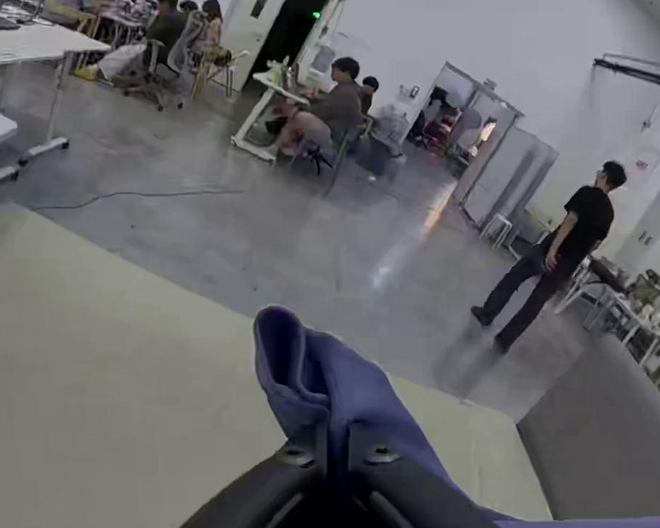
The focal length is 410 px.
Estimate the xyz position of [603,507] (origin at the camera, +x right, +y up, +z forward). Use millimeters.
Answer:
(810, -736, 919)

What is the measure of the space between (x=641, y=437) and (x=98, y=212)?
8.693 ft

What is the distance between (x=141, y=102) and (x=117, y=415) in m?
3.969

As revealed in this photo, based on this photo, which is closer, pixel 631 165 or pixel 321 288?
pixel 321 288

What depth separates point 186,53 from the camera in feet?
12.390

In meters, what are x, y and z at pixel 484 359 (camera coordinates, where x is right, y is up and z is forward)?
(1.184, -0.744, 2.985)

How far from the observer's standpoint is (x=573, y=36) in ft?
18.348

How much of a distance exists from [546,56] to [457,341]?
18.525ft

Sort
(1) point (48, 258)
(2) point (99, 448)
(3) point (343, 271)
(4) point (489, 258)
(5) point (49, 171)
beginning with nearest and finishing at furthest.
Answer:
(2) point (99, 448) < (1) point (48, 258) < (5) point (49, 171) < (3) point (343, 271) < (4) point (489, 258)

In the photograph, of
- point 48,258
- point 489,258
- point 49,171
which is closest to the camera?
point 48,258

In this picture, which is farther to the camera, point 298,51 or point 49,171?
point 298,51

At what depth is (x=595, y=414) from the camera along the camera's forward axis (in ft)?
3.687

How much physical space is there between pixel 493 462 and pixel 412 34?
6.309 m

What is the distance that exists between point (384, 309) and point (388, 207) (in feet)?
7.957

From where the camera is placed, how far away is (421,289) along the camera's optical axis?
3.465m

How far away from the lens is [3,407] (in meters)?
0.612

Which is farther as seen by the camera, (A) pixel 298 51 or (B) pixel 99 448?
(A) pixel 298 51

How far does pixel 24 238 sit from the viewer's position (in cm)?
98.3

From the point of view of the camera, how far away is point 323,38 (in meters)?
5.842

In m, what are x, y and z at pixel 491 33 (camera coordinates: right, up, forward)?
(2.641, 3.733, 5.693)

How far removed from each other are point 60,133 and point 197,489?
2891 mm

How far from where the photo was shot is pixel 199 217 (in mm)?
2621

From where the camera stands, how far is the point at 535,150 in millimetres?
5753
